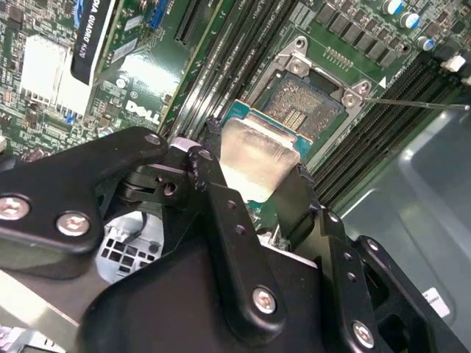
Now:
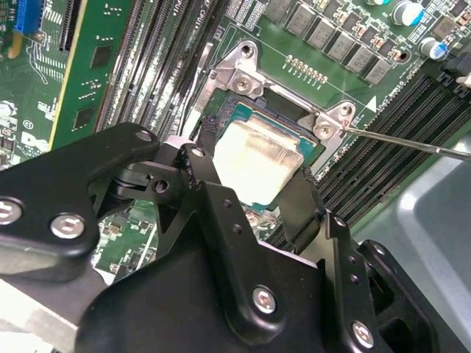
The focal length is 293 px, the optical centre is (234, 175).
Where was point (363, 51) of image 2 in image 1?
[379, 45]
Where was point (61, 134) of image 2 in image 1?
[176, 97]
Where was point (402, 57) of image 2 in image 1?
[404, 49]
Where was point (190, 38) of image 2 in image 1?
[262, 34]
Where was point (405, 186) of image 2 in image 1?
[404, 145]
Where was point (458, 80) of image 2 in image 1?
[441, 64]
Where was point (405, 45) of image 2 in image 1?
[406, 41]
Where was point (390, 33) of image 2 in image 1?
[397, 33]
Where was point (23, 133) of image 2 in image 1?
[129, 101]
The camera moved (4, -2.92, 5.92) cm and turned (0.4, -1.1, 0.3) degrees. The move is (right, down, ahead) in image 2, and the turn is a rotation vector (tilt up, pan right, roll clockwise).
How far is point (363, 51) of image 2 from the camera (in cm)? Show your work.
In image 1: (379, 45)
Lens distortion: small
With the camera's turn undone = (379, 45) rotated by (-0.4, 1.1, -0.3) degrees = (385, 45)
Shift in x = 385 - 363 = 22 px
Pixels from centre = 385 - 234 = 151 px
Depth = (focal length × move right - pixels from centre × move ahead) / shift = (293 × 4 - 151 × 5.92) / 22 = (1172 - 893.92) / 22 = 278.08 / 22 = 12.6 cm
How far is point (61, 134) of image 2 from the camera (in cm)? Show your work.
In image 1: (176, 97)
Lens distortion: small
With the camera's turn undone = (176, 97) rotated by (-0.4, 1.1, -0.3) degrees = (182, 100)
Shift in x = 182 - 61 = 121 px
Pixels from centre = 182 - 234 = -52 px
Depth = (focal length × move right - pixels from centre × move ahead) / shift = (293 × 4 - (-52) × 5.92) / 121 = (1172 - (-307.84)) / 121 = 1479.84 / 121 = 12.2 cm
